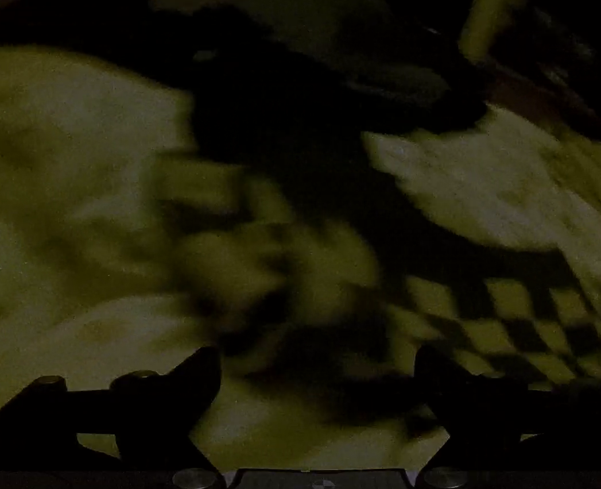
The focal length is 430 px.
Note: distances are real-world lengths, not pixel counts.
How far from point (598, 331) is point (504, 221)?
20.7 centimetres

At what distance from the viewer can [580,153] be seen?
89.0 centimetres

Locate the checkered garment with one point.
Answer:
[504,314]

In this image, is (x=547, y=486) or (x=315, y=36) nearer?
(x=547, y=486)

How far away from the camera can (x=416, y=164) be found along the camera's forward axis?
0.589m

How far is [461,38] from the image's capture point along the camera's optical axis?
1693mm

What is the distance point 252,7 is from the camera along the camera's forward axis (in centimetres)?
59.8

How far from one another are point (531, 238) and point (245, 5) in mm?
554

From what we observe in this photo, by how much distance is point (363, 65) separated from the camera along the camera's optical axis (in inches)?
26.95

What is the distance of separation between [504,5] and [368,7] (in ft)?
4.501

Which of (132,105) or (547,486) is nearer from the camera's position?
(547,486)

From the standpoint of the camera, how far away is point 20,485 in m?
0.050

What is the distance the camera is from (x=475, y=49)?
169.5 cm

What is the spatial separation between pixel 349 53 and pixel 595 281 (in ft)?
1.771

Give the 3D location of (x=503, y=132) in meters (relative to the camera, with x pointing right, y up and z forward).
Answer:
(0.470, 0.262, 0.898)

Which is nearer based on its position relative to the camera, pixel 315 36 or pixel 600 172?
pixel 315 36

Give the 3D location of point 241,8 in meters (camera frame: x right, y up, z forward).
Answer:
(-0.094, 0.365, 0.593)

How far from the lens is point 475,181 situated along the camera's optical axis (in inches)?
27.95
